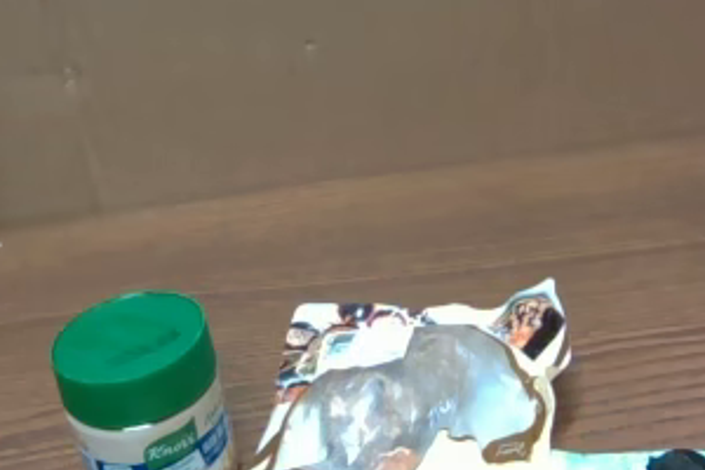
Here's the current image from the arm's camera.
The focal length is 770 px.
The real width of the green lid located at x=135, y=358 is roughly 2.4 inches.
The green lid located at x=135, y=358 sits 11.7 inches from the camera.
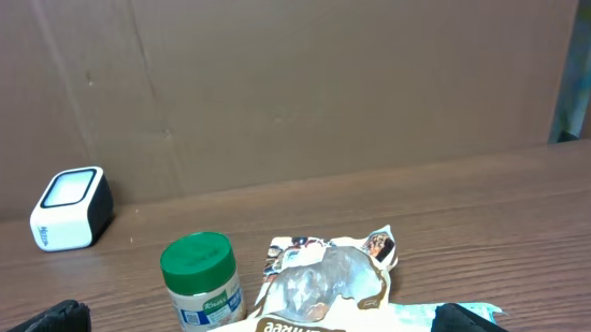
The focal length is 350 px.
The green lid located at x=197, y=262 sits 11.8 inches from the camera.
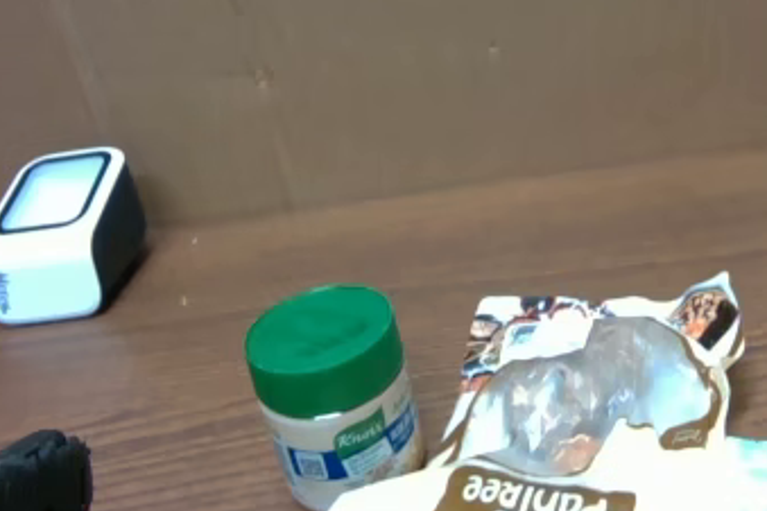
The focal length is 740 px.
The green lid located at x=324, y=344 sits 11.9 inches from the camera.
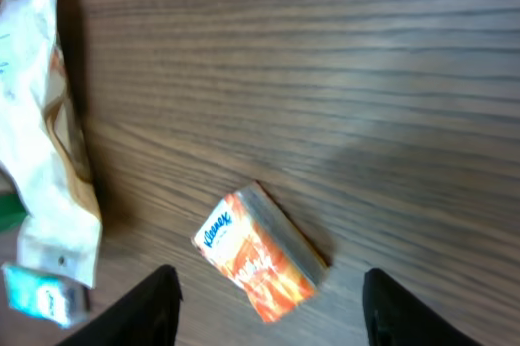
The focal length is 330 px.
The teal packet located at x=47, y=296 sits 11.2 inches from the camera.
